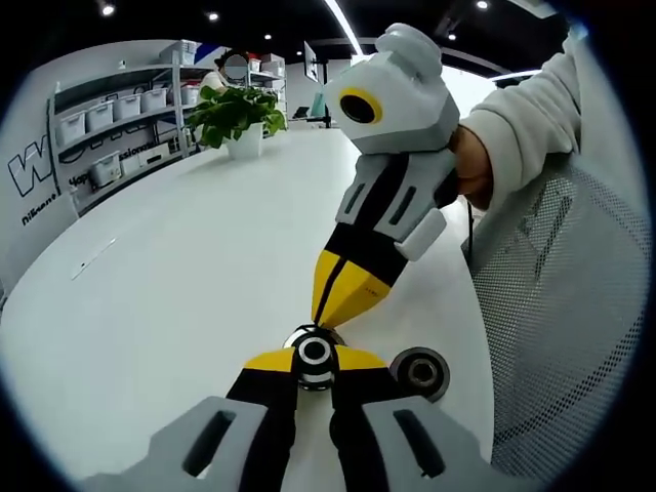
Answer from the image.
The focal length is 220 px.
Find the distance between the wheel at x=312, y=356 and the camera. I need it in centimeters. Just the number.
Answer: 12.3
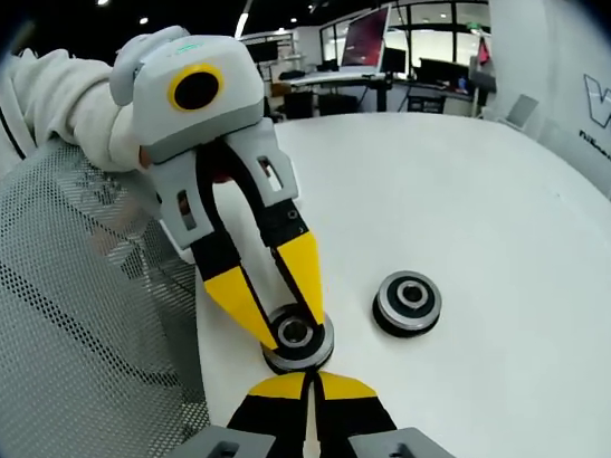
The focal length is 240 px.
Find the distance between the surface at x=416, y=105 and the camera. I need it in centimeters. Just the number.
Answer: 159.0
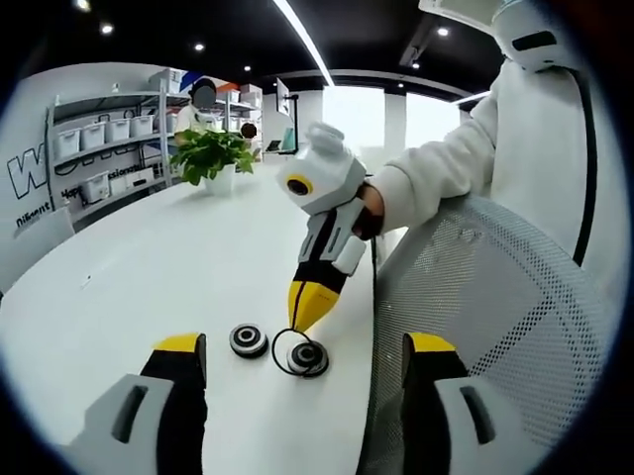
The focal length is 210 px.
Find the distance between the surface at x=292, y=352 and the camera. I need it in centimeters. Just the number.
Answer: 19.7
